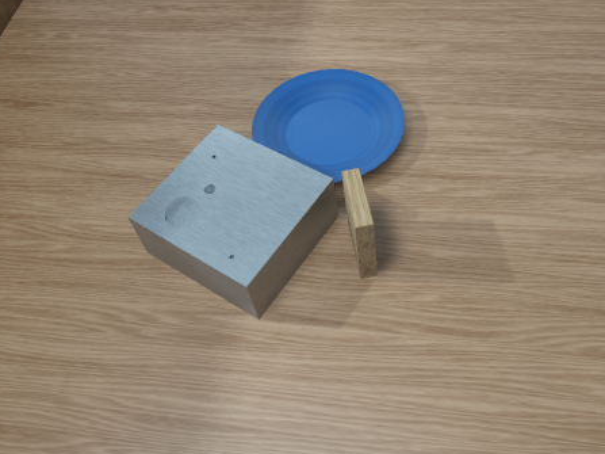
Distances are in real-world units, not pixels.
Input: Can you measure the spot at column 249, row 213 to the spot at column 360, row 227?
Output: 0.14m
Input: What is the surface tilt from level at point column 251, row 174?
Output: 0 deg
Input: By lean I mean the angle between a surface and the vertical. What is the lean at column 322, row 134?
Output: 90 deg
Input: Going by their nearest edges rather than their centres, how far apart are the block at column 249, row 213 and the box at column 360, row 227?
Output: 0.02m
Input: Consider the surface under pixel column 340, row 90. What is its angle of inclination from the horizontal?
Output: 23 deg
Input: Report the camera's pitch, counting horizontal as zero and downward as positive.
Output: 55 deg
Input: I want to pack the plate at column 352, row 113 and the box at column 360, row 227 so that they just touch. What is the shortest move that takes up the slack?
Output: 0.05m
